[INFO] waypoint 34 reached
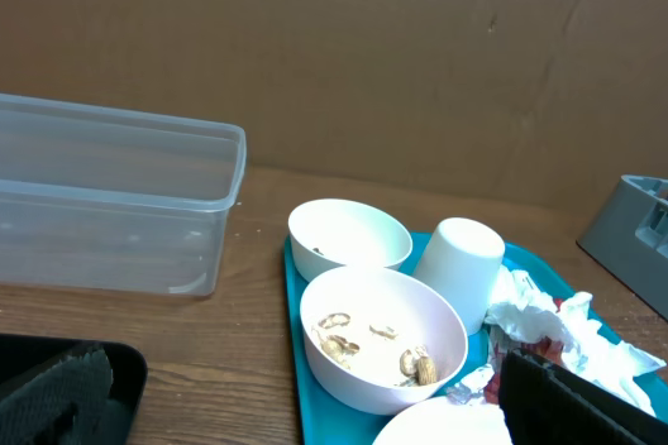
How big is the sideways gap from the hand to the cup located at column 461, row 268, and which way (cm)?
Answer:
Should be 12.6 cm to the right.
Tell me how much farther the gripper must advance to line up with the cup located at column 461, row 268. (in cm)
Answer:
I'd say 21.2 cm.
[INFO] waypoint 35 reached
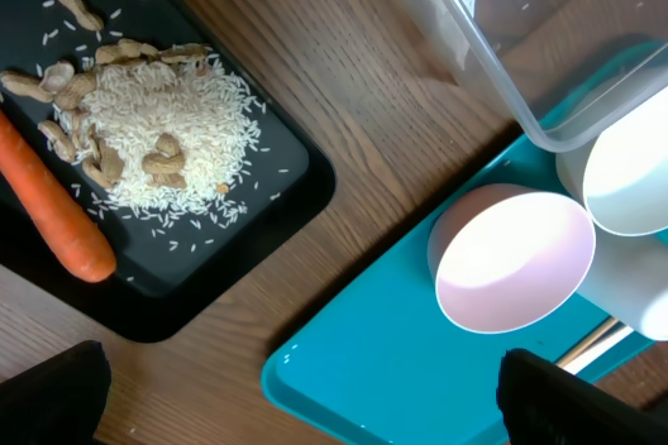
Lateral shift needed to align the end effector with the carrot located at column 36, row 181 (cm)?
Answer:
16.2 cm to the left to line up with the carrot located at column 36, row 181.
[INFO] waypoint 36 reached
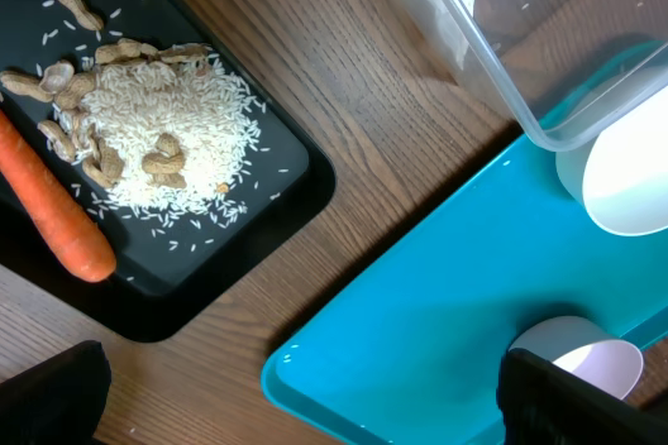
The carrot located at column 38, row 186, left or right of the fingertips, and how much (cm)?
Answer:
It comes to 16.1 cm to the left.
